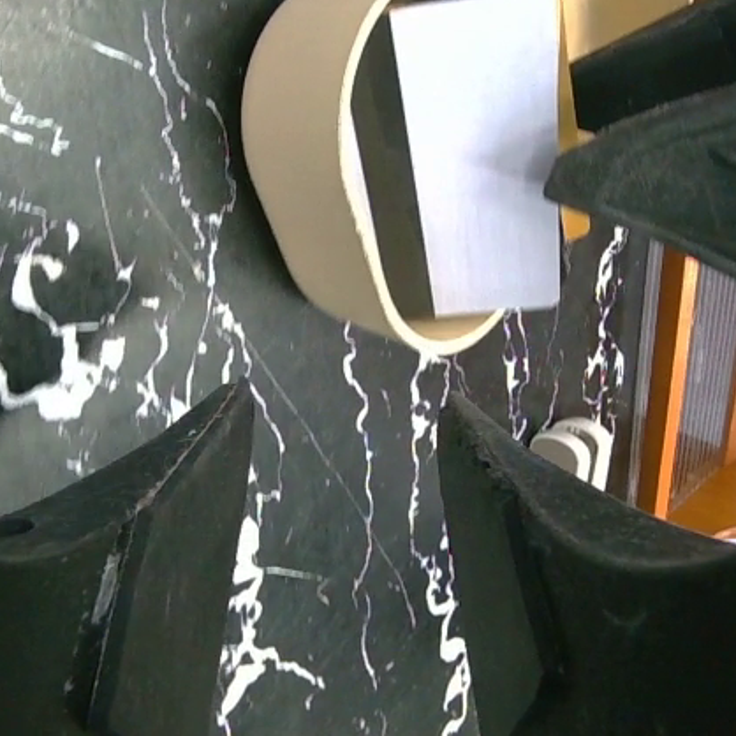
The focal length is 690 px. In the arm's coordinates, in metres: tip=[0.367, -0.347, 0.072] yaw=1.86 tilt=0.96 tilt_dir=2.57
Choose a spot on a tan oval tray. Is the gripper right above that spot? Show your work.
Tan oval tray: at (301, 155)
Spot straight below the gripper: (195, 348)
Error right in the picture ≈ 0.011 m
Error up in the picture ≈ 0.050 m
Picture right, in the arm's axes = (cos(yaw), sin(yaw)) = (cos(1.86), sin(1.86)) = (-0.285, 0.958)
Picture up, in the arm's axes = (-sin(yaw), cos(yaw)) = (-0.958, -0.285)
Move = error right × picture right + error up × picture up = 0.011 × (-0.285, 0.958) + 0.050 × (-0.958, -0.285) = (-0.051, -0.004) m
New position = tip + move = (0.367, -0.347) + (-0.051, -0.004) = (0.316, -0.351) m
Length of the move = √((-0.051)² + (-0.004)²) = 0.051 m
Lined up (within 0.02 m)? 0.051 ≥ 0.02, so no
